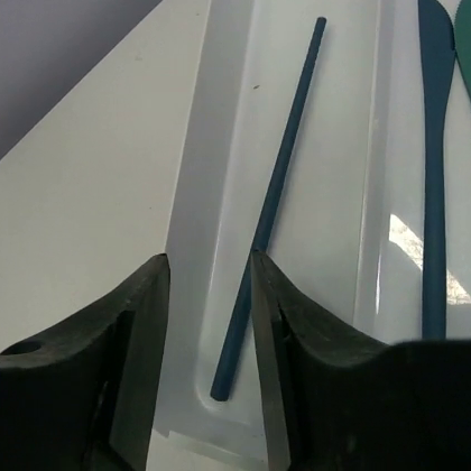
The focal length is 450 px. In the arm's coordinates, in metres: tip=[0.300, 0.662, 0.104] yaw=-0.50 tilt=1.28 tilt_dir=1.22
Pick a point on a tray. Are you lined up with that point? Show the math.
Tray: pixel (347, 243)
Going straight down, the gripper lands at: (272, 290)
Gap right in the image ≈ 0.035 m
Gap up in the image ≈ 0.017 m
Image right, in the arm's axes = (cos(yaw), sin(yaw)) = (cos(-0.50), sin(-0.50)) = (0.878, -0.479)
Image up, in the arm's axes = (-sin(yaw), cos(yaw)) = (0.479, 0.878)
Move = gap right × image right + gap up × image up = 0.035 × (0.878, -0.479) + 0.017 × (0.479, 0.878) = (0.039, -0.002) m
Target = tip + move = (0.300, 0.662) + (0.039, -0.002) = (0.339, 0.660) m
Distance to move = √(0.039² + (-0.002)²) = 0.039 m
Lined up (within 0.02 m)? 0.039 ≥ 0.02, so no
